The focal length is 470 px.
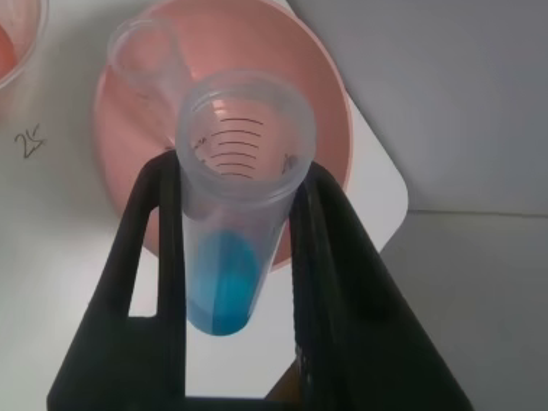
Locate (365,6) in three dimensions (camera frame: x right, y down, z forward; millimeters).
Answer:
(58, -129, 314)

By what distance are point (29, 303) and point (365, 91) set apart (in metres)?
0.277

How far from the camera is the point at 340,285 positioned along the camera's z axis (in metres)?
0.092

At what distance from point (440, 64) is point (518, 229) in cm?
14.2

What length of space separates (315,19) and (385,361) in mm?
312

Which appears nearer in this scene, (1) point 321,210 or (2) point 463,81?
(1) point 321,210

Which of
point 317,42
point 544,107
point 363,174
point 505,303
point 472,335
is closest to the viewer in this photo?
point 317,42

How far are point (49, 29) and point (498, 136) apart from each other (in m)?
0.286

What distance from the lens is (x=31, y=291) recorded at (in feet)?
0.816

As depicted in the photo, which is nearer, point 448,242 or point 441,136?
point 441,136

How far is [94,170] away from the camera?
268 mm

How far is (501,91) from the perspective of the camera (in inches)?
11.84

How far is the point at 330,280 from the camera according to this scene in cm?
9.1

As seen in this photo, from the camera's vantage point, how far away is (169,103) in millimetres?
263

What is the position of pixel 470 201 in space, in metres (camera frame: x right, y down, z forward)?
(0.146, -0.003, 0.384)

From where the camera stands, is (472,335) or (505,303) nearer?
(505,303)

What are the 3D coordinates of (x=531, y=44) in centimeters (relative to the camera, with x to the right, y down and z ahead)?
(13.4, -8.5, 27.0)

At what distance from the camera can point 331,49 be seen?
1.176 feet

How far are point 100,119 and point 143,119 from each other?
60mm

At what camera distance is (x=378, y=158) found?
0.399m

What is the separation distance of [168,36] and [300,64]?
84 millimetres

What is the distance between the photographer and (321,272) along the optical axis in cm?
9.2

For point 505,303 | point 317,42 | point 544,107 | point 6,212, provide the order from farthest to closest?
1. point 505,303
2. point 544,107
3. point 317,42
4. point 6,212
